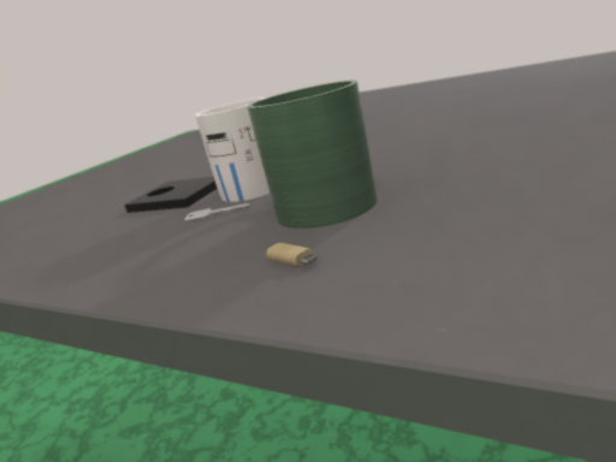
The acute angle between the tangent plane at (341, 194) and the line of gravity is 1 degree.
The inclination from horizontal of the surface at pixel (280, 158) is 89 degrees.
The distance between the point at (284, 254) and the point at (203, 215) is 143 mm.
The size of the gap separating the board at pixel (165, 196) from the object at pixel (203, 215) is 34 mm.
